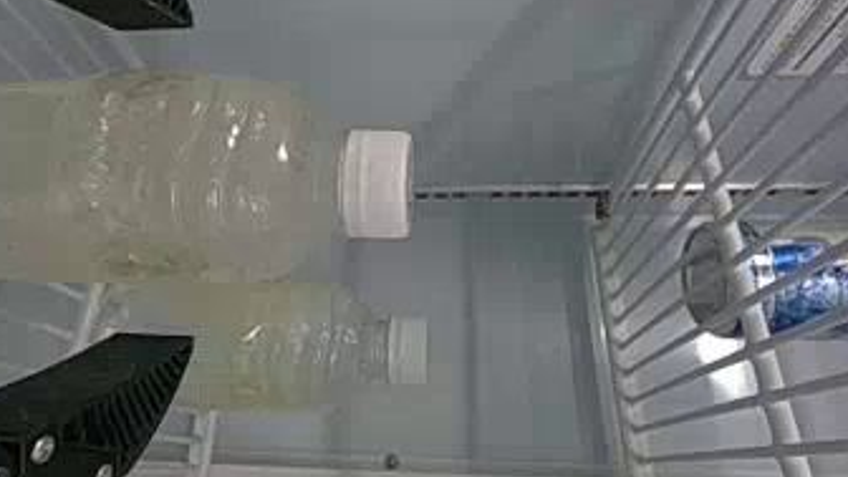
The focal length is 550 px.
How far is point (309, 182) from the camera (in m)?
0.14
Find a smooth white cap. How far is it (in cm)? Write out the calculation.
Location: (374, 175)
Opposite edges: (376, 132), (376, 238)
Size in the image = 238 - 132 = 106 px
Physical size: about 2.9 cm
Depth = focal length * physical size / size in the image = 550 * 2.9 / 106 = 15.0 cm
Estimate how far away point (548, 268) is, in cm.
42.5
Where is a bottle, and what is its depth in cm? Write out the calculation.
Location: (135, 175)
Opposite edges: (172, 76), (172, 278)
Size in the image = 278 - 76 = 202 px
Physical size: about 5.3 cm
Depth = focal length * physical size / size in the image = 550 * 5.3 / 202 = 14.4 cm
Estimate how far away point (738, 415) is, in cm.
36.8
